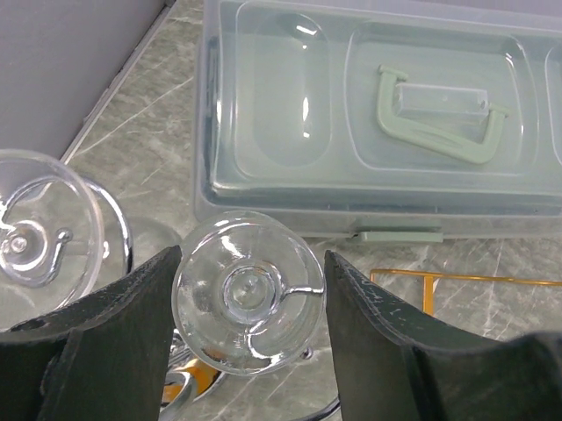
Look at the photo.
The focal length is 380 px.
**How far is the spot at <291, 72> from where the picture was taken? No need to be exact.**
0.30m

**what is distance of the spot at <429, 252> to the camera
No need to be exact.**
0.53m

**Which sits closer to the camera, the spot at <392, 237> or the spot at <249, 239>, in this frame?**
The spot at <249, 239>

